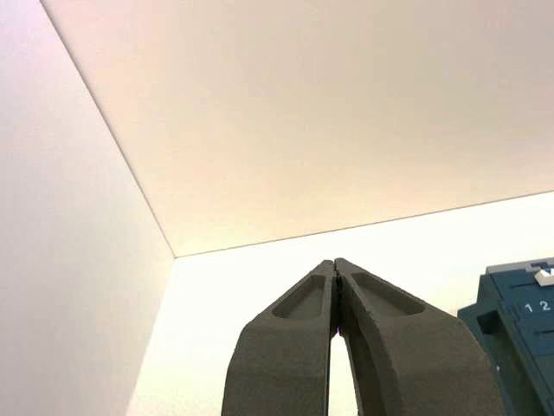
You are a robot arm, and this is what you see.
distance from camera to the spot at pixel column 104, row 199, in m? 0.512 m from the camera.
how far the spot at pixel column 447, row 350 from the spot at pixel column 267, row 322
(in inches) Best guess: 1.5 in.
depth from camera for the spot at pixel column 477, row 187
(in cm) About 57.8 cm.
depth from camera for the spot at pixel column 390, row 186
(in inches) 22.9 in from the camera.
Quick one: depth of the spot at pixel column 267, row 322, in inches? It's 3.4 in away.
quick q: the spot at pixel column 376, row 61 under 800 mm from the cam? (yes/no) Yes.
